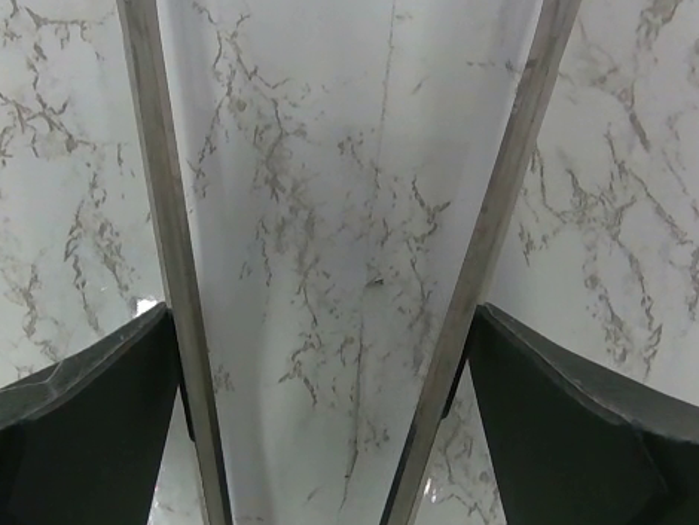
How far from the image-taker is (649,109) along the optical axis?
15.5 centimetres

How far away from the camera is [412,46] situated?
0.499 ft

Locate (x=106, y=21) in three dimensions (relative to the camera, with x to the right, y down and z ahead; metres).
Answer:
(-0.065, -0.064, 0.149)

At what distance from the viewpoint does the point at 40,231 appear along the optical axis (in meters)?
0.15

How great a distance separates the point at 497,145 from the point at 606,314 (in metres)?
0.05

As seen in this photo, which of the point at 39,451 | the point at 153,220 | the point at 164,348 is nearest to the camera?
the point at 39,451

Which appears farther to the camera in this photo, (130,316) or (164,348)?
(130,316)

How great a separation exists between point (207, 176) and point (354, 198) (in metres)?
0.04

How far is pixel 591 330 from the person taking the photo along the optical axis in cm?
15.8

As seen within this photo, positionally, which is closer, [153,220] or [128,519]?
[128,519]

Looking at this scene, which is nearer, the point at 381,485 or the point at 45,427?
the point at 45,427

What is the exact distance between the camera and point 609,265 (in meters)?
0.16

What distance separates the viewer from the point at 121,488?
106 millimetres

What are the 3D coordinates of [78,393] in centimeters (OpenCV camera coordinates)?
(-4.2, 2.0, 8.9)

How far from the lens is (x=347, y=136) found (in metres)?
0.15

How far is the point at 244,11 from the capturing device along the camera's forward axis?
0.492ft

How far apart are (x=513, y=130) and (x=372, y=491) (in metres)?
0.10

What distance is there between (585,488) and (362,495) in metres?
0.08

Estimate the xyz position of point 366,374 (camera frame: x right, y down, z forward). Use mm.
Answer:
(4, 29, 156)

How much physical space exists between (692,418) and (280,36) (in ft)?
0.41

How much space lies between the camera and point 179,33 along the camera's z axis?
0.15 meters

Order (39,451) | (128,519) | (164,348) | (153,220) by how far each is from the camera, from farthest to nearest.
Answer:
(153,220), (164,348), (128,519), (39,451)

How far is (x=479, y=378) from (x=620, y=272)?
0.166ft
